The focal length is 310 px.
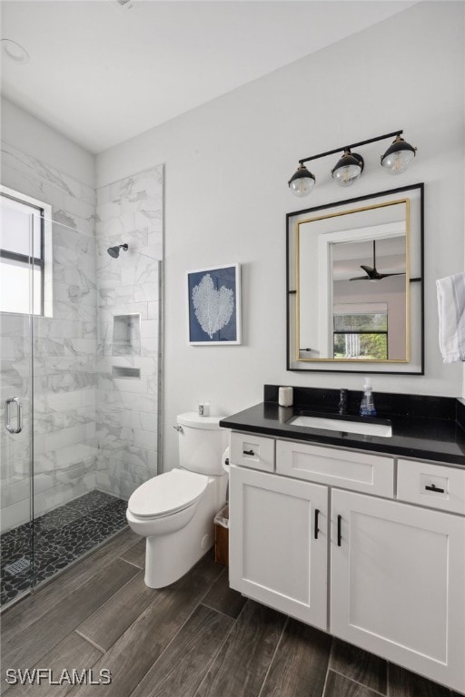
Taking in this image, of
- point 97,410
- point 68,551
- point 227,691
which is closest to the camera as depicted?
point 227,691

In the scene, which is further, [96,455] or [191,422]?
[96,455]

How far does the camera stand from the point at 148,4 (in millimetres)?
1517

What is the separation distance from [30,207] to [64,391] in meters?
1.38

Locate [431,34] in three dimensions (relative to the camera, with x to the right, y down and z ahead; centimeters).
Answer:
(95, -151, 146)

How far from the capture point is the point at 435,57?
1.46 metres

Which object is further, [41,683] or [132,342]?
[132,342]

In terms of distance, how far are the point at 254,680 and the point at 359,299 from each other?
5.50 feet

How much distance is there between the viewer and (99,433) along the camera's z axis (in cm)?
230

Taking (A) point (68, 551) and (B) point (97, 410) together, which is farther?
(B) point (97, 410)

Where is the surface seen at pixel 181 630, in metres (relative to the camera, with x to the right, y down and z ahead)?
(-0.22, 1.21, 1.32)

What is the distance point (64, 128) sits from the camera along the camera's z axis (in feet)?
7.72

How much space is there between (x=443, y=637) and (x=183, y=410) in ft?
5.48

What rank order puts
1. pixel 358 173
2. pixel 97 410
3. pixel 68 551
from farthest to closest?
pixel 97 410
pixel 68 551
pixel 358 173

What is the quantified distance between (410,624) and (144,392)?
1.89m

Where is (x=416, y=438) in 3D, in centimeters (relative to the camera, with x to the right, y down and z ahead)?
(69, 34, 114)

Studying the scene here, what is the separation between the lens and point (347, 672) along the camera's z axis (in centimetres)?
115

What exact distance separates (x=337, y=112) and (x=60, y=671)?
285 centimetres

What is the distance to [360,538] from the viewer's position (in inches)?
44.9

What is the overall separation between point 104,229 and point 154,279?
784 millimetres

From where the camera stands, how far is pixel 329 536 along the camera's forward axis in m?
1.19

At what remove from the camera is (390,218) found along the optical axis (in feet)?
5.06

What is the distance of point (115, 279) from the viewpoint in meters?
2.37
